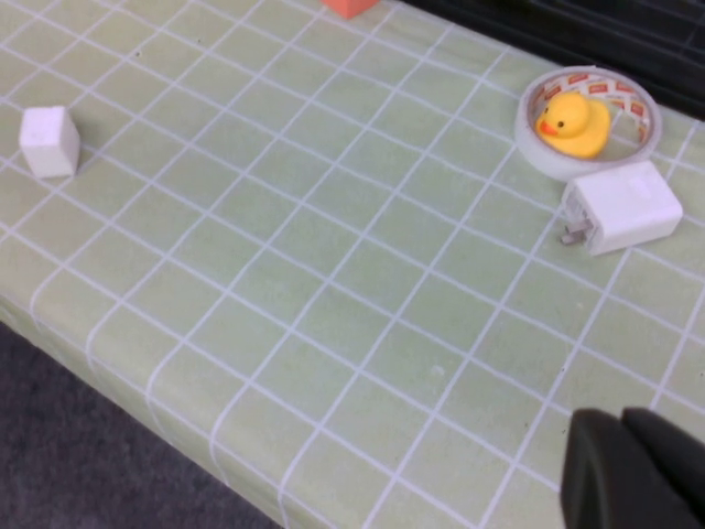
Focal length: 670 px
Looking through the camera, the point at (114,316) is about 400 millimetres away.
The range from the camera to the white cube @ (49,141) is 428 millimetres.
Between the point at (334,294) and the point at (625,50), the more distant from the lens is the point at (625,50).
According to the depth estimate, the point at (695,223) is 423 millimetres from the camera.
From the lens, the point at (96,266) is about 417 millimetres away.
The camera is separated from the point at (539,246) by 416 millimetres.
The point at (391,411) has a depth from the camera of 367 millimetres.
